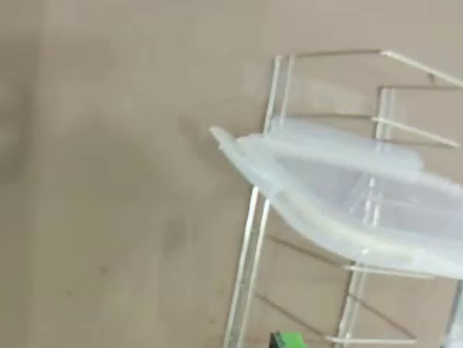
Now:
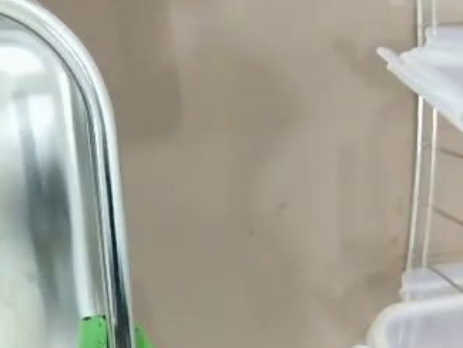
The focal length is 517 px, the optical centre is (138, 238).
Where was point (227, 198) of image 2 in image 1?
[47, 256]
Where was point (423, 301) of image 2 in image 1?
out of view
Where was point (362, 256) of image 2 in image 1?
[177, 331]
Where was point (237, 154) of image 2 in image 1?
[63, 214]
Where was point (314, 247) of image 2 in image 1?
[128, 316]
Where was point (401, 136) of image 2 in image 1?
[231, 219]
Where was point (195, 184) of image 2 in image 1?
[18, 238]
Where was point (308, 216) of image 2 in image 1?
[126, 285]
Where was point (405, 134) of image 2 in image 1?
[236, 218]
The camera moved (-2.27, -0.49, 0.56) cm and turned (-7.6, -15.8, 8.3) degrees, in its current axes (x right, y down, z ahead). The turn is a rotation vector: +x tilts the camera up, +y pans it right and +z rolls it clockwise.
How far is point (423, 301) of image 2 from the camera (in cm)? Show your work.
Match in image 1: out of view, so can't triangulate
Depth: about 32.0 cm
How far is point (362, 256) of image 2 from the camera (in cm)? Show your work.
Match in image 1: (177, 331)
Lens distortion: too large to triangulate
Depth: about 31.2 cm
